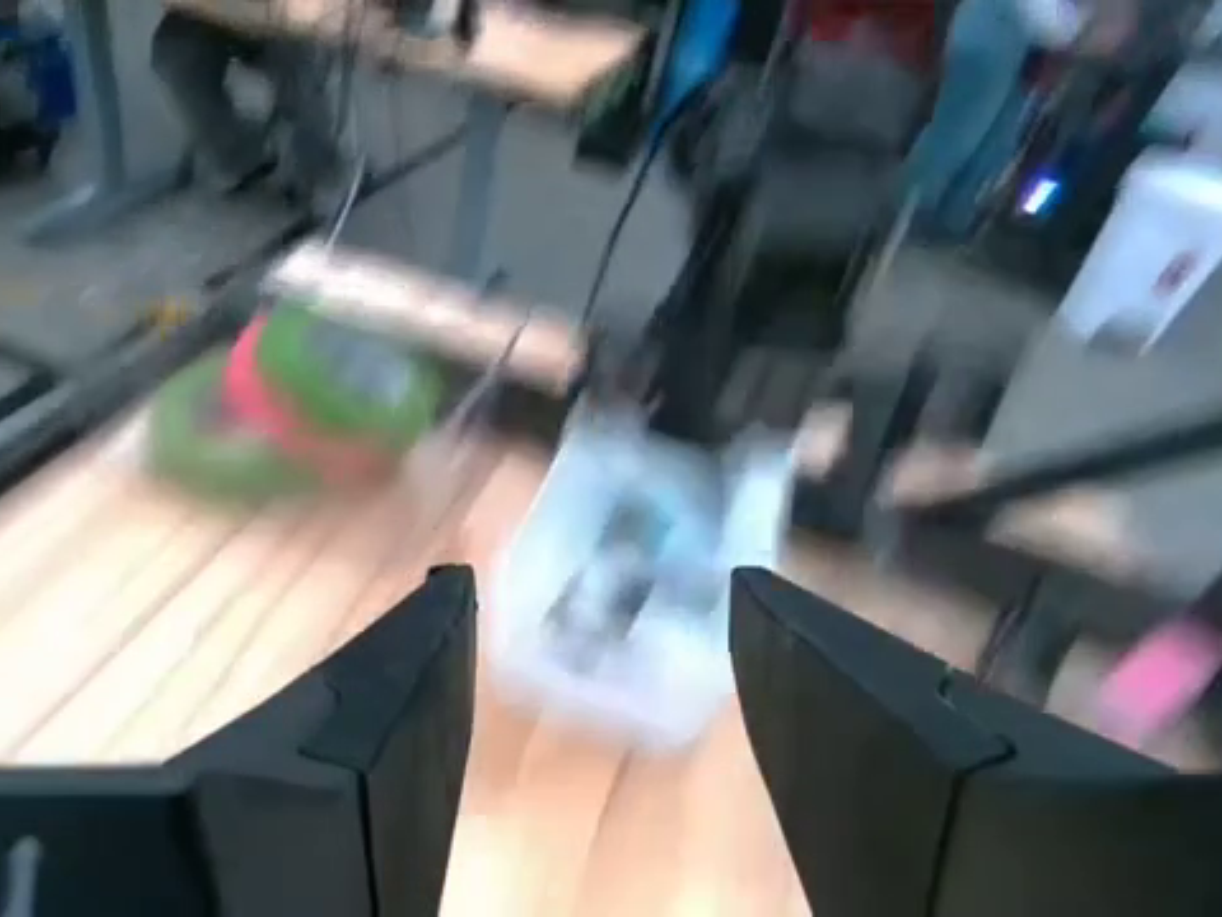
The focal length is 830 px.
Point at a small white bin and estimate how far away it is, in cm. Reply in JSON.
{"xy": [1192, 202], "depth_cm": 289.0}
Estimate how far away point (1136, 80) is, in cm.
313.1
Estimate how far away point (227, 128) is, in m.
2.83
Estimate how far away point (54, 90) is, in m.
2.78
